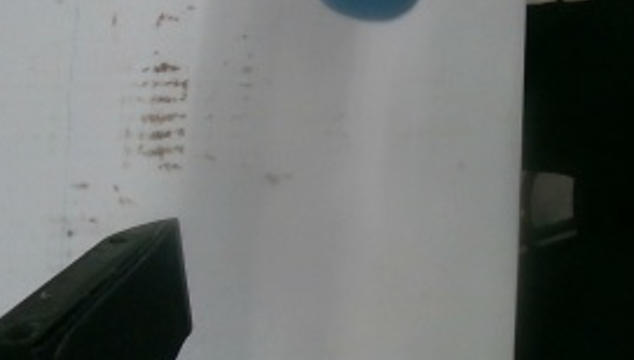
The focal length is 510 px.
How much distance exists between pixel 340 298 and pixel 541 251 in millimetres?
255

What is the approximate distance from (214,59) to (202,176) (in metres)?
0.078

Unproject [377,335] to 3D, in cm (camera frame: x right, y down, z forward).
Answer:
(4.0, 10.1, 32.2)

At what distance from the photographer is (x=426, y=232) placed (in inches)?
12.85

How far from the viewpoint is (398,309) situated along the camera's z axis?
1.059 ft

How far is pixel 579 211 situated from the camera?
0.496 metres

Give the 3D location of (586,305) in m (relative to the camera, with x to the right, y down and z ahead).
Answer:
(0.231, 0.108, 0.410)

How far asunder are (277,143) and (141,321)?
0.262 metres

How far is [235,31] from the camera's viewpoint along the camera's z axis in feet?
1.149

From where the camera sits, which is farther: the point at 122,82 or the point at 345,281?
the point at 122,82

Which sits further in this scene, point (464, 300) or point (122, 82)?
point (122, 82)

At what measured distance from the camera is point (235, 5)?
0.352 meters

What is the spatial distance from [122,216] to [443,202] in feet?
0.686

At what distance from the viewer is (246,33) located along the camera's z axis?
349 millimetres

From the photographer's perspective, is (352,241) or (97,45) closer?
(352,241)

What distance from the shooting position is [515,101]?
0.331m

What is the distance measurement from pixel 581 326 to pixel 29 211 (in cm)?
42.7

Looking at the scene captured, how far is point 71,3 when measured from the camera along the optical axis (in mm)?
361

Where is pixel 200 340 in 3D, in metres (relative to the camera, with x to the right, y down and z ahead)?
(-0.074, 0.103, 0.331)

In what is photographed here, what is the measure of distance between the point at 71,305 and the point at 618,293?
447 mm

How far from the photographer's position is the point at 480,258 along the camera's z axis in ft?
1.056
